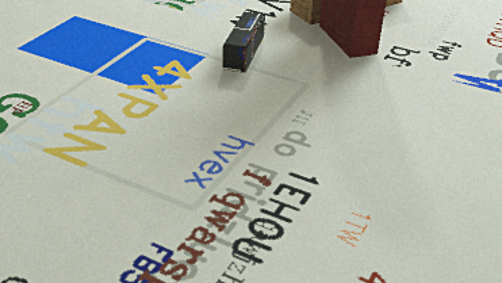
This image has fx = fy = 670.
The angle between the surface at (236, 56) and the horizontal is 90°.
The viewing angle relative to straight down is 55°.
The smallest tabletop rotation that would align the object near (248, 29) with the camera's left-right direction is 76°.
